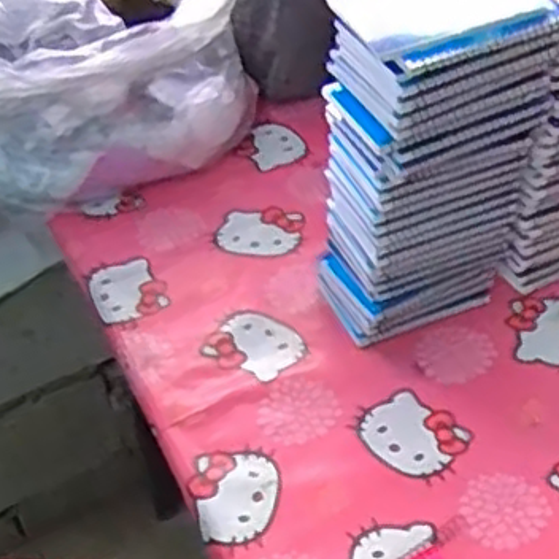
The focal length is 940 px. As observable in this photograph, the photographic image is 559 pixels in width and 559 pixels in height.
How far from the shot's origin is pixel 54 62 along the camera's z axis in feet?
2.73

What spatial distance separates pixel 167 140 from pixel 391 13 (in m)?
0.31

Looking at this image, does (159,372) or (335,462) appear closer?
(335,462)

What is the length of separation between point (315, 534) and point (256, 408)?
12.6 cm

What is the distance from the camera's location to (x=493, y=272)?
32.89 inches

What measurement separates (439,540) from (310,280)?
27.6cm

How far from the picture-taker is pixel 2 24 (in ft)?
2.97

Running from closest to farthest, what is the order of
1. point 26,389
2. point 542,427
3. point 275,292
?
point 542,427 → point 275,292 → point 26,389

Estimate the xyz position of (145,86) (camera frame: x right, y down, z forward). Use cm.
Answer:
(-13.0, -18.7, 91.4)

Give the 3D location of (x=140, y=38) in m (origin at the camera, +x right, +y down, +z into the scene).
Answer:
(-0.127, -0.219, 0.860)

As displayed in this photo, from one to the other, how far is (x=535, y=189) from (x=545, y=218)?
43 mm

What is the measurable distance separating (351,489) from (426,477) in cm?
5.9

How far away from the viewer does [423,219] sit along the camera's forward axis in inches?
29.20

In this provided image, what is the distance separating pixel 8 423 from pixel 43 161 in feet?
1.73

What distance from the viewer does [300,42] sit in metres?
1.03

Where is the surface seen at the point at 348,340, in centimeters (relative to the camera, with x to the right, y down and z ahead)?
(6.0, 5.4, 81.8)

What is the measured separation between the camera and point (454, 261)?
2.621 feet

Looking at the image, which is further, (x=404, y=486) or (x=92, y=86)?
(x=92, y=86)

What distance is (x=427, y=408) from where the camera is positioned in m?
0.76

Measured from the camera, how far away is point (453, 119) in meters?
0.67

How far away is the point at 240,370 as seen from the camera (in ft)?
2.60

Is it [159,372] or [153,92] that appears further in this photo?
[153,92]

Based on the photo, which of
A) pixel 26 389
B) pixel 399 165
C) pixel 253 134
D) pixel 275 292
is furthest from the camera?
pixel 26 389
